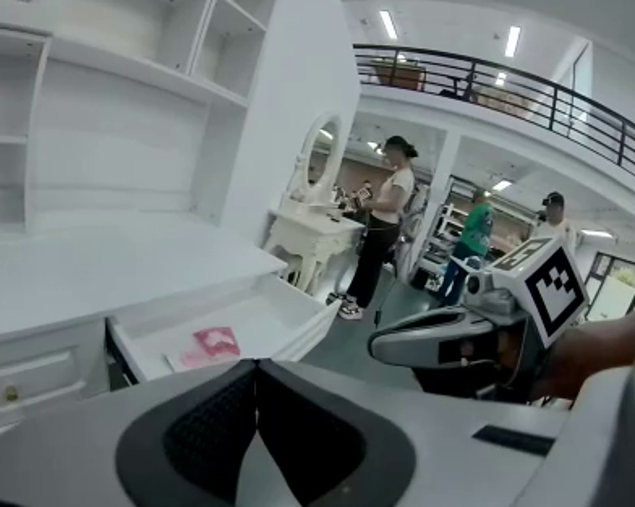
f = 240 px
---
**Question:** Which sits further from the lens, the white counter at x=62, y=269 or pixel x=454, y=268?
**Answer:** pixel x=454, y=268

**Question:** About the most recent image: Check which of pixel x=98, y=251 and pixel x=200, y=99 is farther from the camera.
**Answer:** pixel x=200, y=99

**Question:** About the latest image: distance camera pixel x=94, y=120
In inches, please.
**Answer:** 21.0 inches

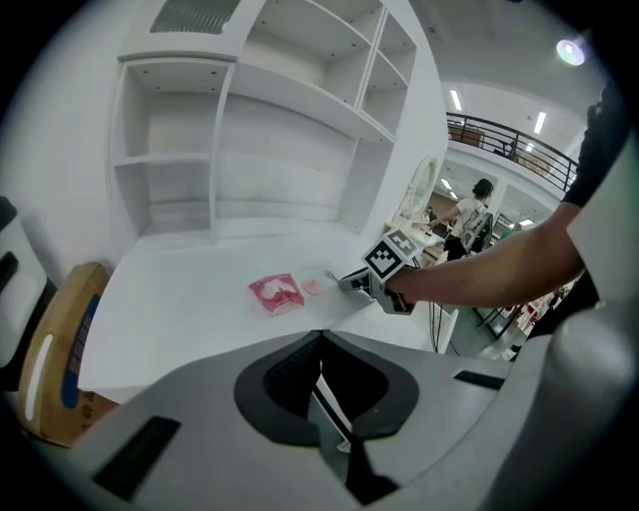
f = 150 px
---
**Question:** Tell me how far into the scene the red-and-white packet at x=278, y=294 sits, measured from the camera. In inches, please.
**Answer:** 10.8 inches

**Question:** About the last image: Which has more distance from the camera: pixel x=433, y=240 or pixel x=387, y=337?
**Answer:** pixel x=433, y=240

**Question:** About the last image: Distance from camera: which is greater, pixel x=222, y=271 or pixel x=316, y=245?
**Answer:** pixel x=316, y=245

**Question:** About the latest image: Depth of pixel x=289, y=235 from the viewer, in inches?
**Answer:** 23.3 inches

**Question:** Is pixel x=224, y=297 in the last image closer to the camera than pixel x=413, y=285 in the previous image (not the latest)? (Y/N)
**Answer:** Y

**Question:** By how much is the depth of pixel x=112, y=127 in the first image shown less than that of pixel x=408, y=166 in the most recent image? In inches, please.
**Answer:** 21.3 inches

